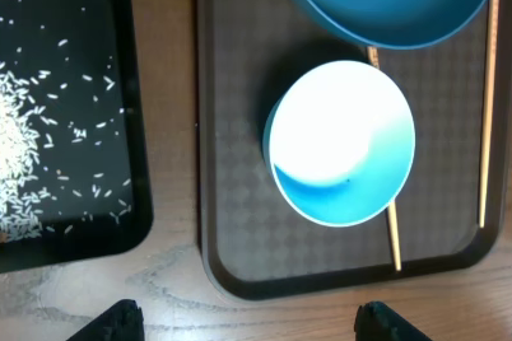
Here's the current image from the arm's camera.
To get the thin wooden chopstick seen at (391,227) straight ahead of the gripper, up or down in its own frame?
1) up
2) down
2
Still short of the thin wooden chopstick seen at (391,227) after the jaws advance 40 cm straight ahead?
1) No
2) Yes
1
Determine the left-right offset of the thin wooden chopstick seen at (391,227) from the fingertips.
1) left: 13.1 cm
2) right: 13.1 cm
2
